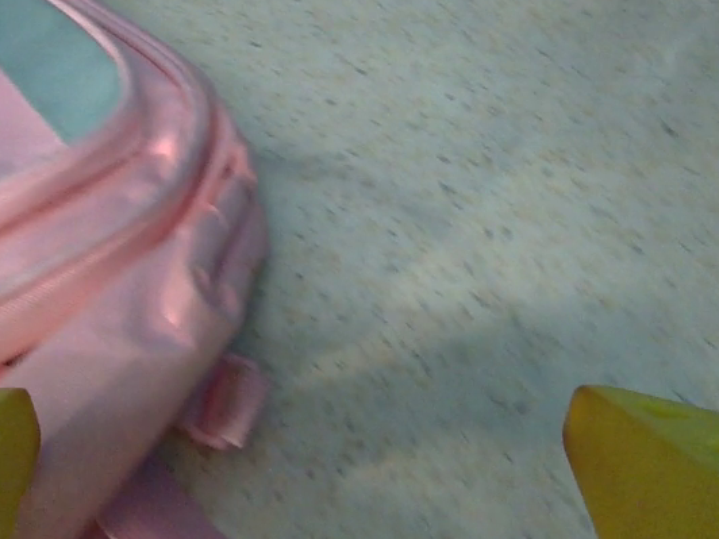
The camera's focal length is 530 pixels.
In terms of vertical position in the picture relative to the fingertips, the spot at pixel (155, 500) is further down.
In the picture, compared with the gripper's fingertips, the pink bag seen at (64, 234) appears higher.
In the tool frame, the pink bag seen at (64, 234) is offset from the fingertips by 2 inches left, 0 inches up and 2 inches forward.
